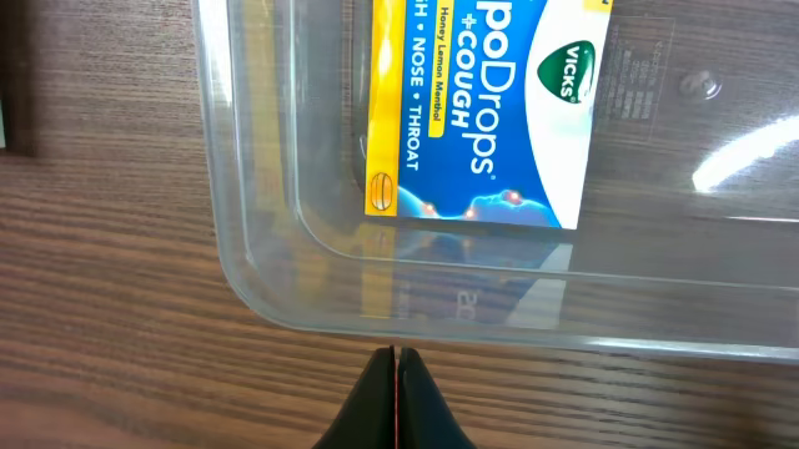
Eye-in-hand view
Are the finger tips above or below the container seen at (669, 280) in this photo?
Below
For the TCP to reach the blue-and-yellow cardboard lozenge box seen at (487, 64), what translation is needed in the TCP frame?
Right: 3 cm, up: 6 cm, forward: 8 cm
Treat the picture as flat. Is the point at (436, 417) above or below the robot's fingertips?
Below
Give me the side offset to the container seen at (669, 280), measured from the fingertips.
Right: 13 cm
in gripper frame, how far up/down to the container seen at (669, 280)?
Down: 3 cm
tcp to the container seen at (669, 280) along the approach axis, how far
9 cm
